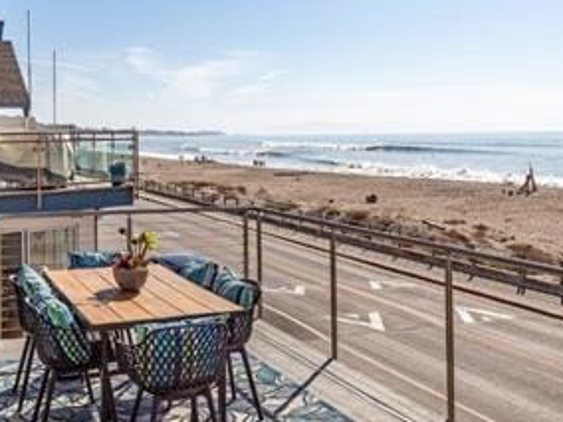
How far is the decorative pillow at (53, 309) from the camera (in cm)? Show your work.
Endpoints: (37, 297), (76, 327)
Actual size ≈ 24.4 cm
Size in pixels = √((76 − 37)² + (327 − 297)²) = 49 px
Focal length ≈ 700 px
Depth = focal length × actual size ÷ size in pixels = 700 × 24.4 ÷ 49 = 348.6 cm
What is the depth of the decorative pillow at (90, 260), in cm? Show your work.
Endpoints: (68, 257), (119, 257)
Actual size ≈ 35.8 cm
Size in pixels = 119 − 68 = 51 px
Depth = focal length × actual size ÷ size in pixels = 700 × 35.8 ÷ 51 = 491.4 cm
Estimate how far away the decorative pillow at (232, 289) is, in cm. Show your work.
Endpoints: (214, 279), (258, 300)
Actual size ≈ 27.8 cm
Size in pixels = √((258 − 214)² + (300 − 279)²) = 49 px
Depth = focal length × actual size ÷ size in pixels = 700 × 27.8 ÷ 49 = 397.1 cm
